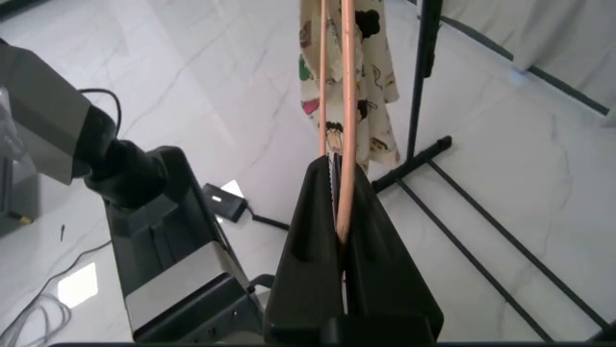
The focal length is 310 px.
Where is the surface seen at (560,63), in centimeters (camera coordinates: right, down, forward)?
(100.5, -43.5, 119.6)

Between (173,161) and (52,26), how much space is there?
117.79 inches

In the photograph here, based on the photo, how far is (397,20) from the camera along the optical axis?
166.6cm

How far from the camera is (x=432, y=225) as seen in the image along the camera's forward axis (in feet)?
3.511

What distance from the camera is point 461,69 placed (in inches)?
55.19

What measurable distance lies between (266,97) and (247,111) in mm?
117

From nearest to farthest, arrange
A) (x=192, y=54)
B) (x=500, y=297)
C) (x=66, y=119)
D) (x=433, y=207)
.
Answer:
(x=66, y=119), (x=500, y=297), (x=433, y=207), (x=192, y=54)

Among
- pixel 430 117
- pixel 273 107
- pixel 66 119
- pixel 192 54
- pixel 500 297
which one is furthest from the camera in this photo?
pixel 192 54

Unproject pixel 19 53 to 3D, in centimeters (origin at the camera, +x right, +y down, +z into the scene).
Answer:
(-29.5, -12.5, 31.6)

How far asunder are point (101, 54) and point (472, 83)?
2304mm

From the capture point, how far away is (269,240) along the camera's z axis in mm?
1158

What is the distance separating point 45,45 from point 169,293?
2.911m

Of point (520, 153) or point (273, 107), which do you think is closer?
point (520, 153)

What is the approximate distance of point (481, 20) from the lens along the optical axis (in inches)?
55.71

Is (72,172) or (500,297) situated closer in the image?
(72,172)

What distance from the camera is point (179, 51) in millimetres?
1934

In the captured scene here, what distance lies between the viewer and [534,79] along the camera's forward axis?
1.282m

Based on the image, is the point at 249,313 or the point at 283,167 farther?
the point at 283,167

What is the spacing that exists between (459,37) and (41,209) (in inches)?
85.30

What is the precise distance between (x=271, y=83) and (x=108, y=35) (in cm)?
150.0

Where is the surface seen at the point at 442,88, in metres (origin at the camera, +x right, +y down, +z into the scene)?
(0.612, -0.382, 1.374)

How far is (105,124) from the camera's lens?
39.2 cm

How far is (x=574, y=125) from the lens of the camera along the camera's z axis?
1.139 m
